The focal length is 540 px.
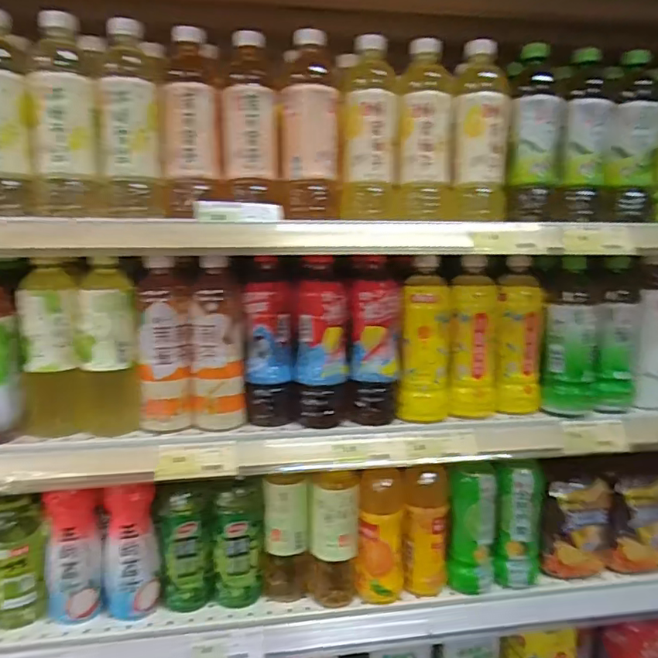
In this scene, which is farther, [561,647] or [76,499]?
[561,647]

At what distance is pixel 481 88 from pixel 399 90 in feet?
0.317

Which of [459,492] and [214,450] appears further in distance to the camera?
[459,492]

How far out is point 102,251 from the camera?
2.002 feet

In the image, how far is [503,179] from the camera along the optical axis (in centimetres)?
65.0

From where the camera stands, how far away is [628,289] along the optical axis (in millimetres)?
718

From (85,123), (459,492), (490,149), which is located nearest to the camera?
(85,123)

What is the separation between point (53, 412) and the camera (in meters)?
0.624

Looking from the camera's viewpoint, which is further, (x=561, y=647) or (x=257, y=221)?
(x=561, y=647)

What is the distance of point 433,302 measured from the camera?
0.666 m

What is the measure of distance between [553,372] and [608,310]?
118 mm

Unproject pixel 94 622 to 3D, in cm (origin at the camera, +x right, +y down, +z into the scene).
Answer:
(-29.0, 36.3, 67.6)

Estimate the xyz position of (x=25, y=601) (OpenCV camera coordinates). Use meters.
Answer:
(-0.371, 0.334, 0.667)

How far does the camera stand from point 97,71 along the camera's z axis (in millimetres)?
585

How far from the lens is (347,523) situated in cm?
68.1

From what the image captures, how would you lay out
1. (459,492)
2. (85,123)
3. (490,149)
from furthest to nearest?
(459,492) → (490,149) → (85,123)

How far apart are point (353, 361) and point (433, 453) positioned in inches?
5.75

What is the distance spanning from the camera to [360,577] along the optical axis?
0.726 meters

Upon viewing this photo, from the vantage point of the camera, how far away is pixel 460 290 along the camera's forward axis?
69.5 centimetres

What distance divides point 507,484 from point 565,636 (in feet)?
0.881

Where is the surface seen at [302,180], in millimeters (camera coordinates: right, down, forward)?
(-30, -168, 619)

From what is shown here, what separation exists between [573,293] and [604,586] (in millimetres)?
443

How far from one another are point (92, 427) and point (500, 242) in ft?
1.688
